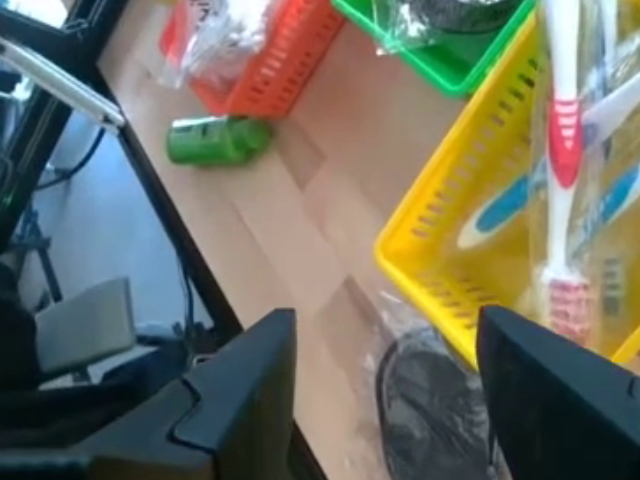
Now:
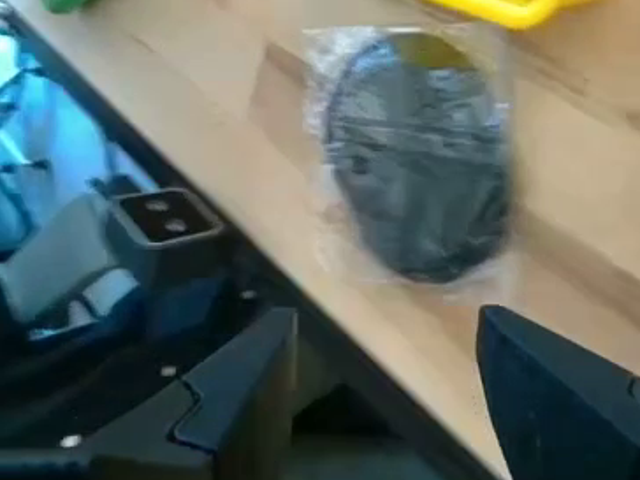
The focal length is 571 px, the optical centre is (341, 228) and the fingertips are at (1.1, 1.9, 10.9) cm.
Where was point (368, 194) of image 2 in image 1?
[398, 433]
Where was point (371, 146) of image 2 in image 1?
[411, 402]
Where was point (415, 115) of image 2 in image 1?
[449, 398]
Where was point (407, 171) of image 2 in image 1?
[433, 433]
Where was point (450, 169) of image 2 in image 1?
[465, 448]
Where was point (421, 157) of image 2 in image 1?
[446, 428]
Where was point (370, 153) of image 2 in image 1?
[409, 406]
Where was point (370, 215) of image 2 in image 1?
[395, 450]
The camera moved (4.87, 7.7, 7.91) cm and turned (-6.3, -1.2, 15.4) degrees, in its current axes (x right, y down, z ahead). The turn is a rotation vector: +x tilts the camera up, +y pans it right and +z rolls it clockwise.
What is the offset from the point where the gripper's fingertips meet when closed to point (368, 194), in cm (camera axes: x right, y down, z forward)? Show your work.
Match in image 1: (398, 433)
Lens distortion: small
With the camera's turn undone = (398, 433) rotated by (6.3, 1.2, -15.4) degrees = (451, 343)
Shift in y = 343 - 194 = 149 px
Pixels from centre = 343 - 228 = 115 px
Depth = (focal length * move down - pixels from centre * move ahead) / shift = (571 * 7.7 - 115 * 7.91) / 149 = (4396.7 - 909.65) / 149 = 3487.05 / 149 = 23.4 cm
Right of the camera = (x - centre x) * depth / focal length = (368 - 341) * 23.4 / 571 = 1.1 cm
Down from the camera = (y - centre y) * depth / focal length = (194 - 228) * 23.4 / 571 = -1.4 cm
From the fingertips = (right, down, depth) - fingertips = (1.1, -1.4, 23.4) - (1.1, 1.9, 10.9) = (0.0, -3.3, 12.5) cm
If I closed now, would that point be between the fingertips? no
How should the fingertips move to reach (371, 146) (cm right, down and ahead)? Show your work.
Match in image 1: (411, 402)
Lens distortion: small
With the camera's turn undone = (411, 402) rotated by (6.3, 1.2, -15.4) degrees = (456, 311)
Shift in y = 311 - 146 = 165 px
Pixels from centre = 311 - 228 = 83 px
Depth = (focal length * move down - pixels from centre * move ahead) / shift = (571 * 7.7 - 83 * 7.91) / 165 = (4396.7 - 656.53) / 165 = 3740.17 / 165 = 22.7 cm
Right of the camera = (x - centre x) * depth / focal length = (371 - 341) * 22.7 / 571 = 1.2 cm
Down from the camera = (y - centre y) * depth / focal length = (146 - 228) * 22.7 / 571 = -3.3 cm
From the fingertips = (right, down, depth) - fingertips = (1.2, -3.3, 22.7) - (1.1, 1.9, 10.9) = (0.1, -5.2, 11.8) cm
If I closed now, would that point be between the fingertips? no
